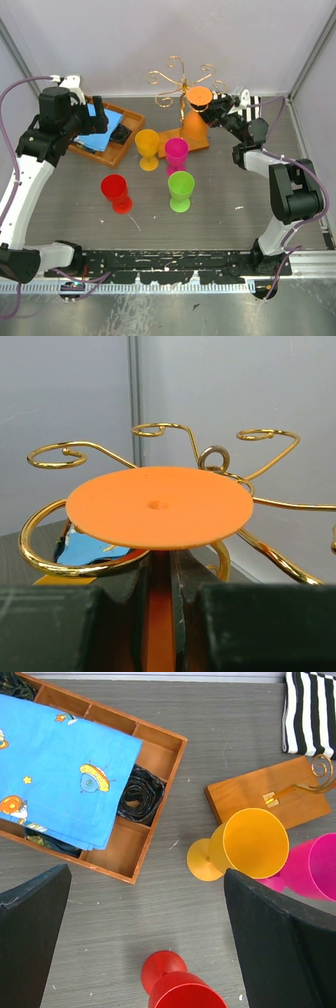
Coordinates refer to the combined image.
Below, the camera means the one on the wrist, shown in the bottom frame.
Question: Which sits closer to the camera, the blue cloth @ x=32, y=763 or the striped cloth @ x=325, y=711, in this frame?
Answer: the blue cloth

Question: What depth does the camera see the surface at x=155, y=839 at? A rough figure will do.
Answer: 471 mm

Question: How far from the camera would you say the surface at x=139, y=777 is? A rough figure will do.
Answer: 435 mm

Question: Give the depth of the surface at x=179, y=715 relative to the camera. A rough figure will do.
Answer: 527 mm

Question: how far away is the surface at x=300, y=800 from the camera in this shot
A rough figure will do.
Answer: 515 mm

Question: Compute the norm of the vector from the striped cloth @ x=325, y=711 to the surface at x=303, y=810. A rough figure will do.
Answer: 237 mm

Question: Distance to the surface at x=0, y=786 exceeds distance to the surface at x=43, y=975 by how much? A rough figure will do.
Answer: 265 mm

Question: What is the depth value of the surface at x=303, y=810? A rough figure will do.
Answer: 512 mm

